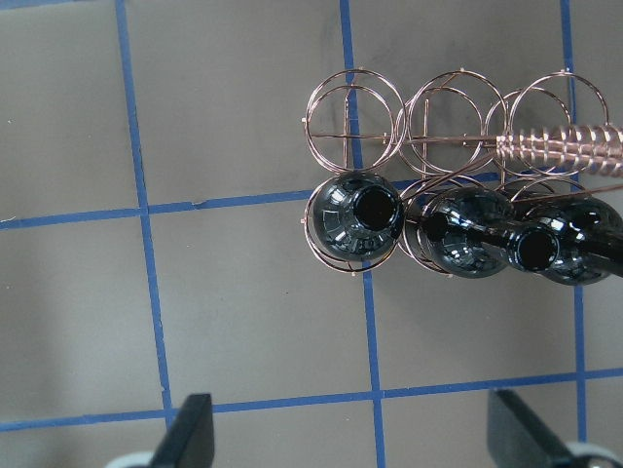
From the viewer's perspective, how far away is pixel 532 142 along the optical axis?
183 mm

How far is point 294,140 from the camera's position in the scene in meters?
0.498

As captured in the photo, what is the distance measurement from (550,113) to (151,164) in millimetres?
444

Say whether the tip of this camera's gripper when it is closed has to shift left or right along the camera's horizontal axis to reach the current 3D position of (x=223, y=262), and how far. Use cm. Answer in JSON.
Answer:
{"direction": "left", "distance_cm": 11.8}

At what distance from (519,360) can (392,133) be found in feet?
0.985

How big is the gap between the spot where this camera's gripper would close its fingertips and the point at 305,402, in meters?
0.393

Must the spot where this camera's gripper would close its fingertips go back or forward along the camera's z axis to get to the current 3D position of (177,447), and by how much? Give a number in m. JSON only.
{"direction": "back", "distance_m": 0.047}

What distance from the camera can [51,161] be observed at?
0.502 meters

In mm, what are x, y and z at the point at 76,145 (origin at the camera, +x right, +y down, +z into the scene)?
(-268, -95, 500)

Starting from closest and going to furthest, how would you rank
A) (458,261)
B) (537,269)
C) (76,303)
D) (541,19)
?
1. (537,269)
2. (458,261)
3. (541,19)
4. (76,303)

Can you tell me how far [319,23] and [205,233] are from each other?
0.857 ft

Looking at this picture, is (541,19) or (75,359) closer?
(541,19)

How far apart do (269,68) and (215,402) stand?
0.385m

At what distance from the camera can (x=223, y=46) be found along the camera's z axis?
489 mm

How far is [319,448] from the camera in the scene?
1.741 feet

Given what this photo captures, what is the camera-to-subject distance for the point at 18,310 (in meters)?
0.518

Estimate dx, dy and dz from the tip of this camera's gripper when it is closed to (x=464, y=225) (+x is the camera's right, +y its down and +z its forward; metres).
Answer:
(0.097, -0.064, 0.170)

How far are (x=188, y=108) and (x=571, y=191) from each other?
17.19 inches

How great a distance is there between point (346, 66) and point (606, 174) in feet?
1.177

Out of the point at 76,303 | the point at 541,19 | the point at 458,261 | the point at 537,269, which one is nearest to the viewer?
the point at 537,269

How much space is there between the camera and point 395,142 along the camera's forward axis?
489 millimetres

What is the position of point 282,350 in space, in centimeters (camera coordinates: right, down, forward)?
(-4.0, 13.8, 52.0)

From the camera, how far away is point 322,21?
486mm

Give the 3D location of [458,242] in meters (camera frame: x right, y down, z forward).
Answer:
(0.104, 0.008, 0.333)

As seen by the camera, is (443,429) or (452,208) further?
(443,429)

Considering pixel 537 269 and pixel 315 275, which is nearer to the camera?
pixel 537 269

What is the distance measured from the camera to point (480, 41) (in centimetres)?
48.7
